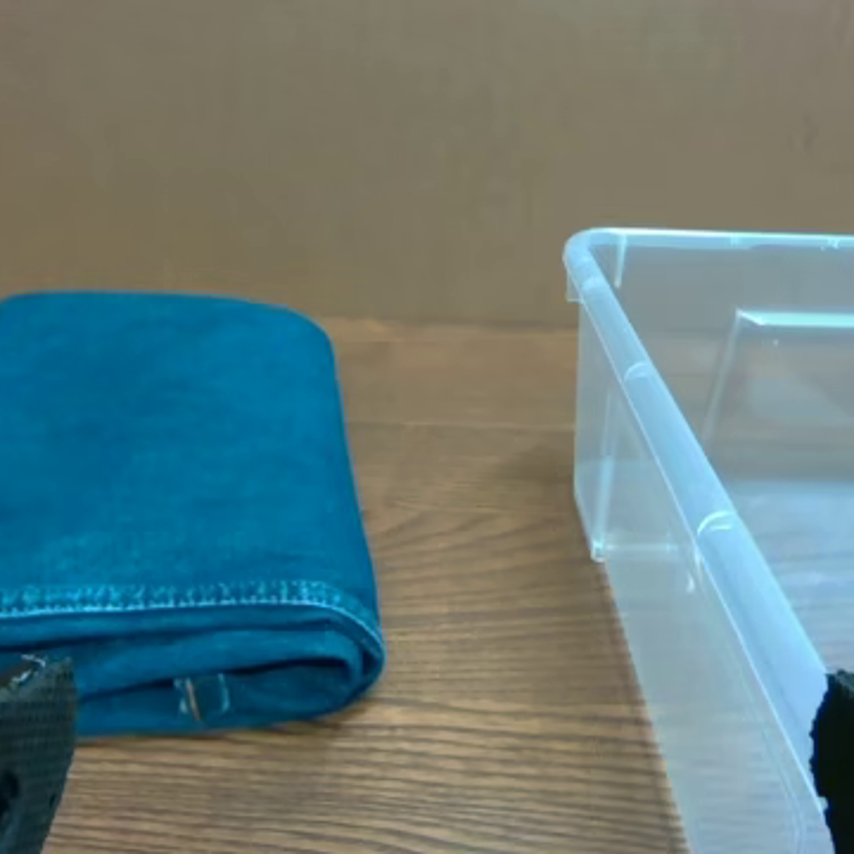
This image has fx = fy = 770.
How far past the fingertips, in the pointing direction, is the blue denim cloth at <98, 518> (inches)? It's 7.0 in.
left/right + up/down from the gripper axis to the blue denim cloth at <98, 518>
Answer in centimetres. In the gripper's own frame, pointing the fingers straight at the blue denim cloth at <98, 518> calls for a shift of 13.2 cm left and 8.8 cm down.
